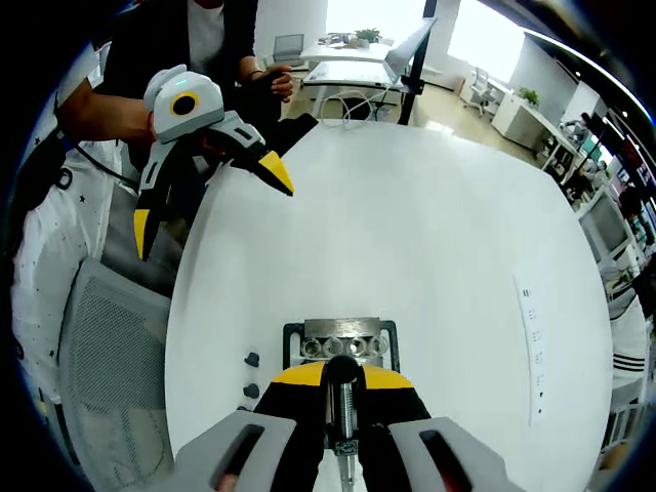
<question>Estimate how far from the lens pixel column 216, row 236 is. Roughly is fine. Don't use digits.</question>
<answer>Three hundred three millimetres.</answer>
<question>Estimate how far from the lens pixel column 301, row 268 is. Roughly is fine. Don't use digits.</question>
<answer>Two hundred eighty-eight millimetres.</answer>
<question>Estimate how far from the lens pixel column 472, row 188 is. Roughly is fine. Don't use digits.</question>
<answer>Three hundred ninety-eight millimetres.</answer>
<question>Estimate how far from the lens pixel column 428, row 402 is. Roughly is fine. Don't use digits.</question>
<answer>Two hundred fourteen millimetres.</answer>
